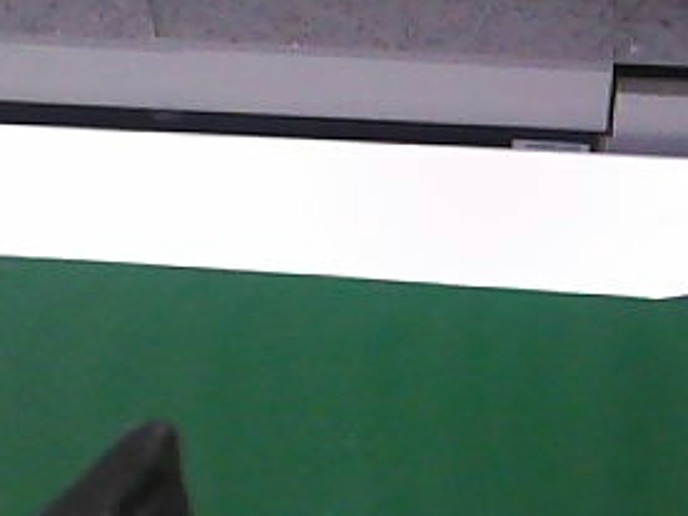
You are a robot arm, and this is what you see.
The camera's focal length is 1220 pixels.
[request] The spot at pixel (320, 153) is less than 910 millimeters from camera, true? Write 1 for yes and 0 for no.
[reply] 1
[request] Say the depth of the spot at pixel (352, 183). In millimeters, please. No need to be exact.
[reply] Approx. 586 millimeters
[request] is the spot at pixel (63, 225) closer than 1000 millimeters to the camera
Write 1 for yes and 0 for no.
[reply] 1
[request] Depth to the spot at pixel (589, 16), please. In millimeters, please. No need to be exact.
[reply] Approx. 540 millimeters
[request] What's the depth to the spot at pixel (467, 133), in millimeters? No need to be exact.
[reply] Approx. 615 millimeters
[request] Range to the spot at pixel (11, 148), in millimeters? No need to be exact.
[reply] Approx. 616 millimeters
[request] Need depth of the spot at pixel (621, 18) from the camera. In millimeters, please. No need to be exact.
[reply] Approx. 538 millimeters
